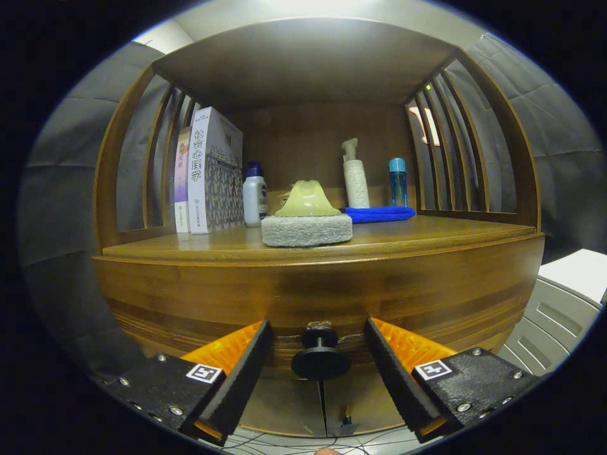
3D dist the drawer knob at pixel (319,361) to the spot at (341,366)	1.5 centimetres.
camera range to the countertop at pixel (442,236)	15.6 centimetres.
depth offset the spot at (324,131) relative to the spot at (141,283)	32.2 centimetres.
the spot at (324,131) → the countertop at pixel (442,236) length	43.9 centimetres.
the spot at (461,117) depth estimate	23.4 centimetres.
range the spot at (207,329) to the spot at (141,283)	8.9 centimetres.
